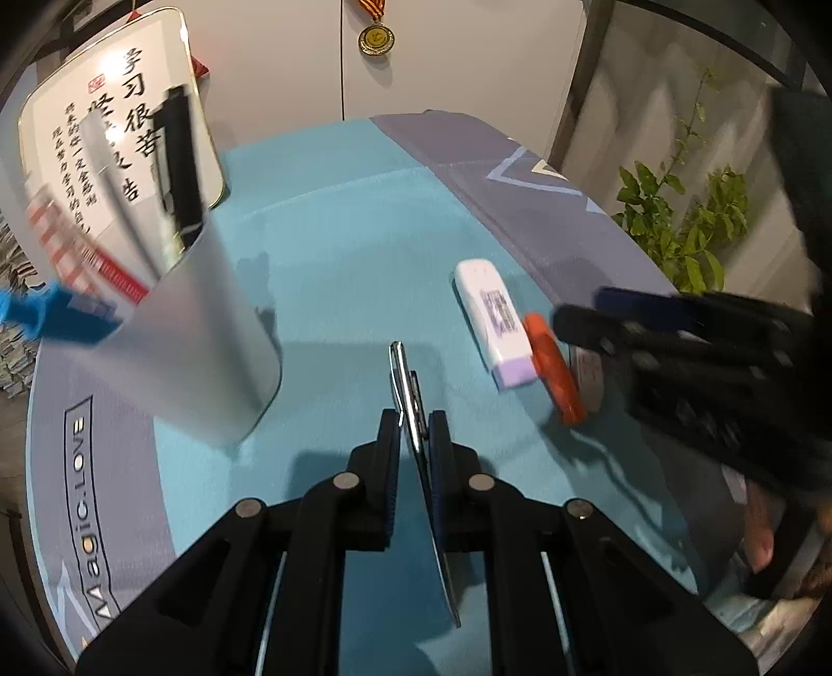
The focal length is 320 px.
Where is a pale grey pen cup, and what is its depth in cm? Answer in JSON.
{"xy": [207, 333], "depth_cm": 8.6}
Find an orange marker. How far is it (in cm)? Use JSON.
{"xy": [554, 375], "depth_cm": 15.3}
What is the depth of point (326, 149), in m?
0.29
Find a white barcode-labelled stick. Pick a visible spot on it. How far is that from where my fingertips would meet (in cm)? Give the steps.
Where the fingertips would meet: at (416, 422), depth ≈ 13.1 cm
White barcode-labelled stick: at (494, 317), depth ≈ 16.1 cm
Forward = object depth − fingertip depth = 16.1 − 13.1 = 3.0 cm
Right of the fingertips ≈ 4.0 cm
Down from the fingertips ≈ -4.6 cm
Total distance = √(forward² + right² + down²) = √(3.0² + 4.0² + (-4.6)²) = 6.8 cm
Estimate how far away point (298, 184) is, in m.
0.25
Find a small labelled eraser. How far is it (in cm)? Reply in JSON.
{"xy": [587, 375], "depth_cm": 15.2}
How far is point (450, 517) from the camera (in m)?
0.07
